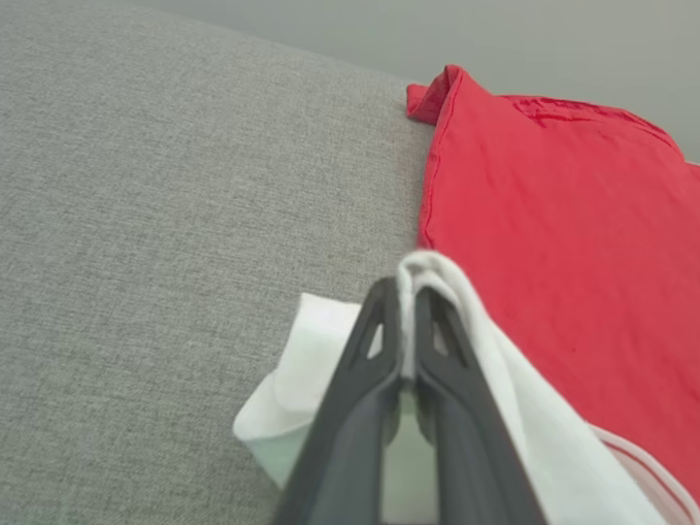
the point at (107, 253) depth:
19.7 centimeters
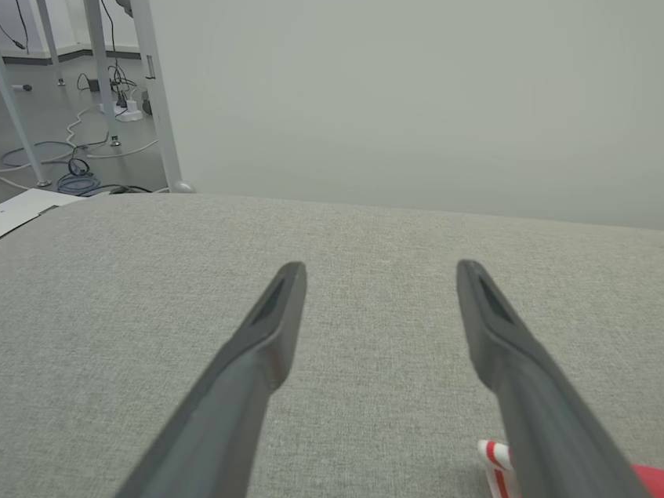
the point at (421, 485) depth:
18.8 centimeters
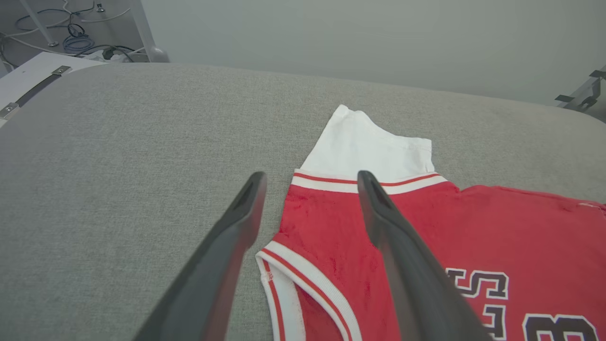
the point at (464, 152) depth:
29.0 centimeters
